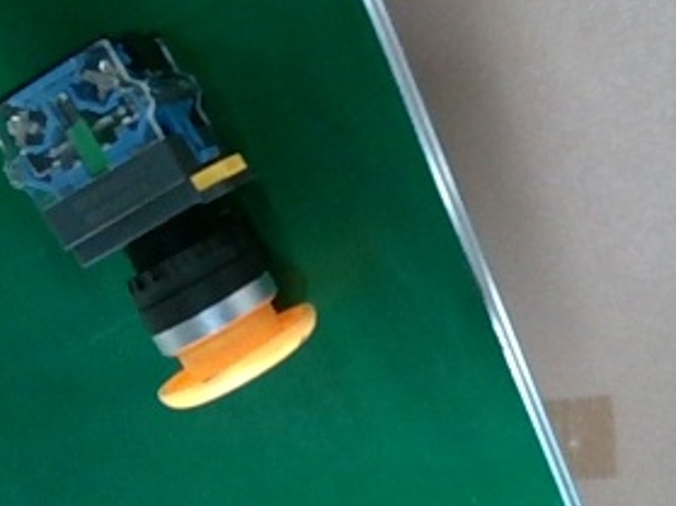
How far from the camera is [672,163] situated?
0.883 ft

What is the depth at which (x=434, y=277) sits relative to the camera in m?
0.22

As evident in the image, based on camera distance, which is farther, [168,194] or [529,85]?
[529,85]

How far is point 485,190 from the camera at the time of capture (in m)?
0.28

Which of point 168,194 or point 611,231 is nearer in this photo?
point 168,194

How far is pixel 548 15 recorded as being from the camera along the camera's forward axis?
263 mm

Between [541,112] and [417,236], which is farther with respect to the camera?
[541,112]

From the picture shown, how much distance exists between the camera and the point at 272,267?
22.3 centimetres

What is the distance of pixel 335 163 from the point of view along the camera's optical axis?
0.700 ft

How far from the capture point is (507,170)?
0.912 ft

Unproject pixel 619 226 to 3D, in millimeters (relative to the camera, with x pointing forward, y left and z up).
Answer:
(277, -85, 8)

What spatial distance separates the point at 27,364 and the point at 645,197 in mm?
177

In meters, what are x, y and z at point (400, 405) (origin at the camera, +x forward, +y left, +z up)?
(0.229, -0.016, -0.037)

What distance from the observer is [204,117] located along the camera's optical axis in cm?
20.9

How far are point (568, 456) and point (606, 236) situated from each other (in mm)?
75

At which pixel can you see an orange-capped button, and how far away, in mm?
(144, 216), 197 mm

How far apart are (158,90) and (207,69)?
1.8cm

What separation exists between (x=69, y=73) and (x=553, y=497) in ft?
0.49
